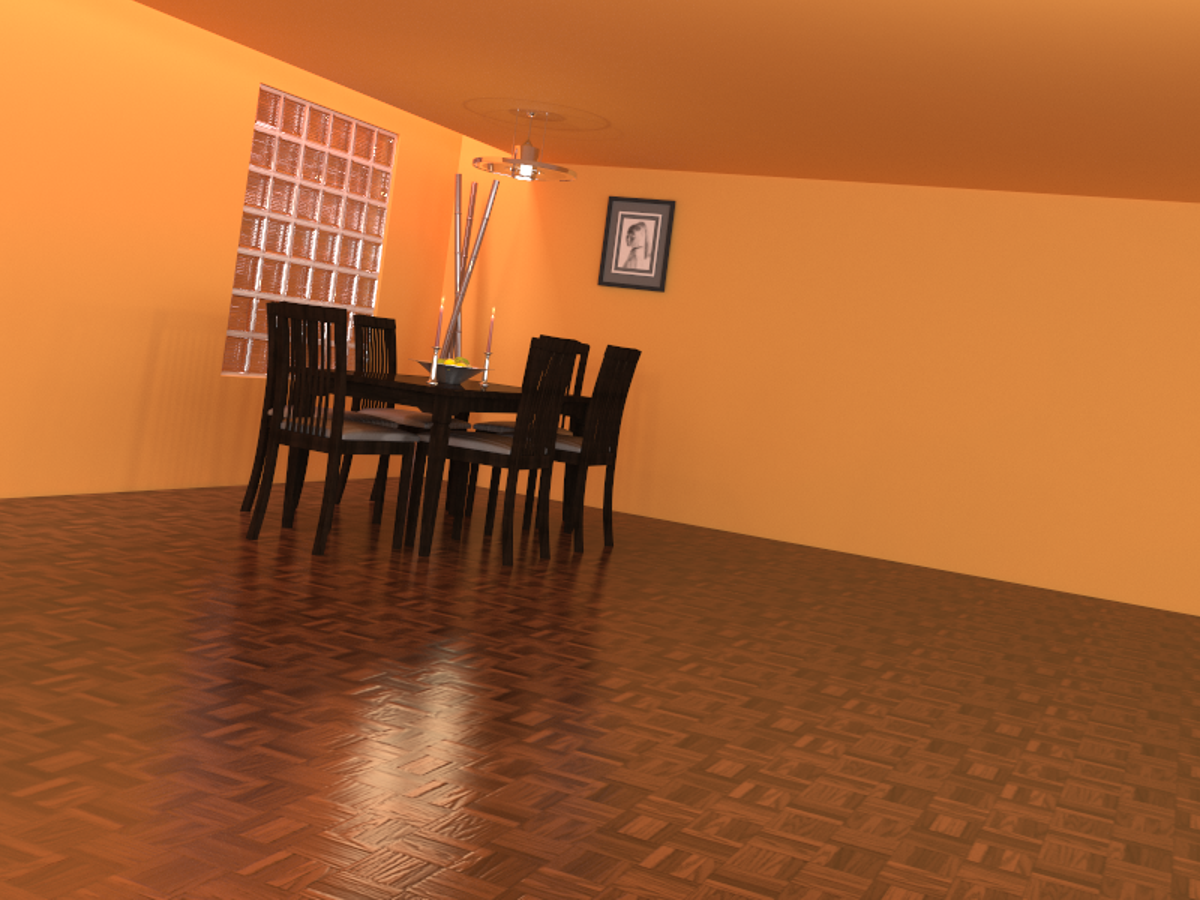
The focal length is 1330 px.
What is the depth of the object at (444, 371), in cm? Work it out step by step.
Endpoints: (424, 371), (481, 371)
Actual span: about 22.1 cm
Span in the image = 481 - 424 = 57 px
Depth = focal length * actual span / span in the image = 1330 * 22.1 / 57 = 515.7 cm
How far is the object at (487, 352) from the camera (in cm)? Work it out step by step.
Endpoints: (494, 308), (484, 386)
Actual span: about 32.2 cm
Span in the image = sqrt((494 - 484)^2 + (386 - 308)^2) = 79 px
Depth = focal length * actual span / span in the image = 1330 * 32.2 / 79 = 542.1 cm
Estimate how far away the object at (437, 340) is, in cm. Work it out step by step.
Endpoints: (441, 298), (432, 383)
Actual span: about 31.4 cm
Span in the image = sqrt((441 - 432)^2 + (383 - 298)^2) = 85 px
Depth = focal length * actual span / span in the image = 1330 * 31.4 / 85 = 491.3 cm
